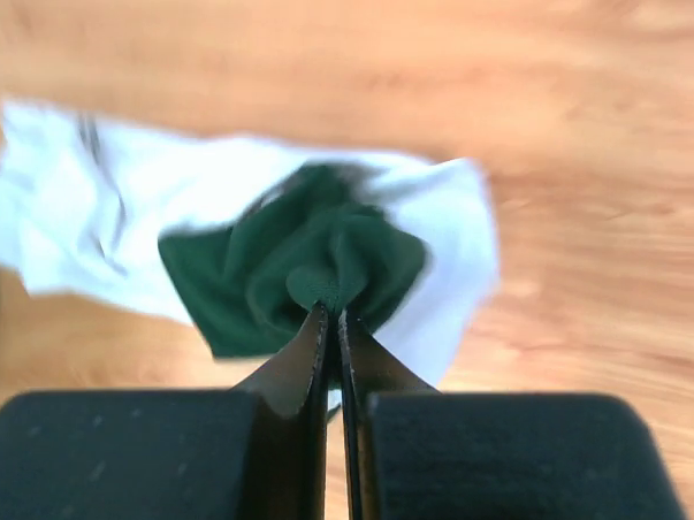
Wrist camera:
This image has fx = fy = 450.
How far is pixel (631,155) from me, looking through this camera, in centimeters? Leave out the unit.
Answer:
33.7
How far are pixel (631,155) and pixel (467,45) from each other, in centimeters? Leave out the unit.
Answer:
15.1
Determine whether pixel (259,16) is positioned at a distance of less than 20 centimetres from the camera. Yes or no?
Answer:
No.
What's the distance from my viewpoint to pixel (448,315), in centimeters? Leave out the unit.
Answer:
33.6
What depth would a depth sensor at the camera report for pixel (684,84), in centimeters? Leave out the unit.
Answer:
33.4
